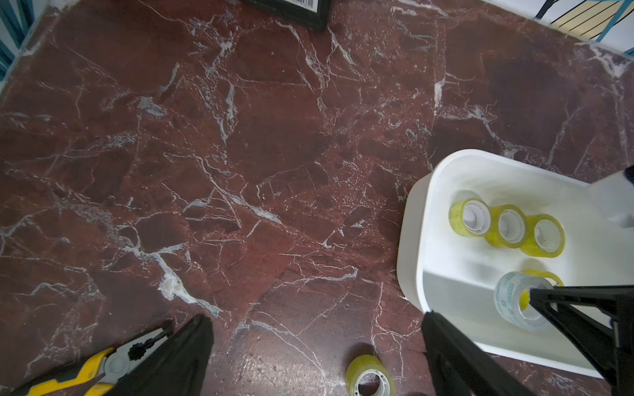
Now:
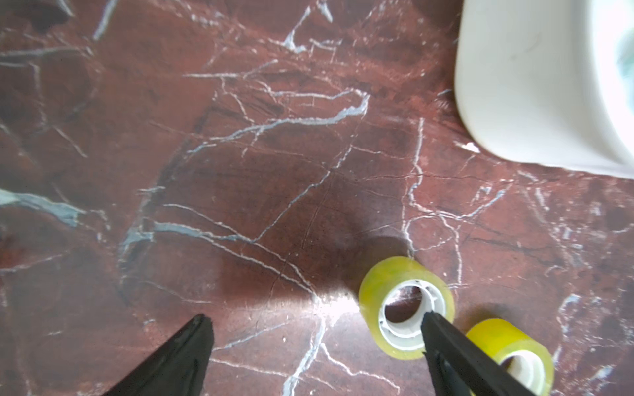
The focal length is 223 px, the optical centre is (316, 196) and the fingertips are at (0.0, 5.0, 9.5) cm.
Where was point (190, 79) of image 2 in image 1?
[281, 255]
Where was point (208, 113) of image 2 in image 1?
[285, 270]
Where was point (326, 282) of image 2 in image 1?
[329, 364]
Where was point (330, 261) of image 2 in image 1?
[332, 353]
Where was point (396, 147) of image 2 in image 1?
[369, 295]
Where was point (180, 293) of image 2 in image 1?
[255, 360]
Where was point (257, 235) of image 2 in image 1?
[297, 333]
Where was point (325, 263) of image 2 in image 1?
[330, 354]
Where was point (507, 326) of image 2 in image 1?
out of view
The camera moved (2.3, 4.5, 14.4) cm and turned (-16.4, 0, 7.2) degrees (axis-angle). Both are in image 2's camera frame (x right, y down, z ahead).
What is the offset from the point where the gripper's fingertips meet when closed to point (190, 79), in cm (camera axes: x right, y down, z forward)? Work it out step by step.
Same point in image 1: (281, 255)
Lens distortion: small, but non-square pixels can throw off triangulation
Estimated depth ~ 10.3 cm
Right of the camera ~ -5.9 cm
Down from the camera ~ -5.1 cm
From the fingertips = (right, down, depth) - fingertips = (-5.9, -5.1, 10.3) - (0.0, 5.0, 9.5) = (-5.9, -10.1, 0.8) cm
Would the fingertips close on that exact spot? no
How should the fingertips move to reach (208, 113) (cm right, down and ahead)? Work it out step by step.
Same point in image 1: (285, 270)
Lens distortion: small, but non-square pixels can throw off triangulation
Estimated depth ~ 10.5 cm
Right of the camera ~ -5.1 cm
Down from the camera ~ -3.7 cm
From the fingertips = (right, down, depth) - fingertips = (-5.1, -3.7, 10.5) - (0.0, 5.0, 9.5) = (-5.1, -8.7, 1.0) cm
Would the fingertips close on that exact spot? no
